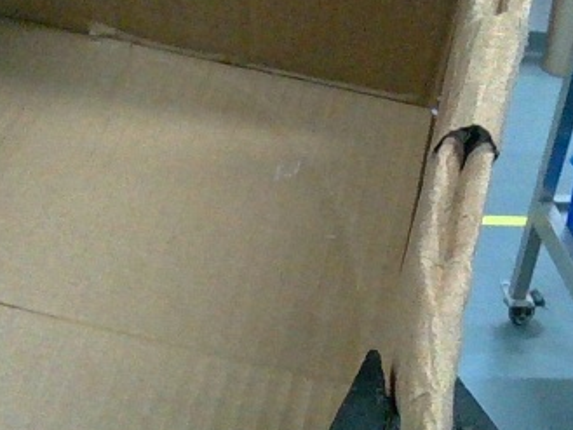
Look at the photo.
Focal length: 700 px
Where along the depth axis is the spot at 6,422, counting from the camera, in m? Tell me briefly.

The spot at 6,422 is at a depth of 0.259 meters.

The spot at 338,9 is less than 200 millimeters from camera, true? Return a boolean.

False

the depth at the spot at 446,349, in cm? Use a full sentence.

Looking through the camera, the spot at 446,349 is about 7.3 centimeters away.

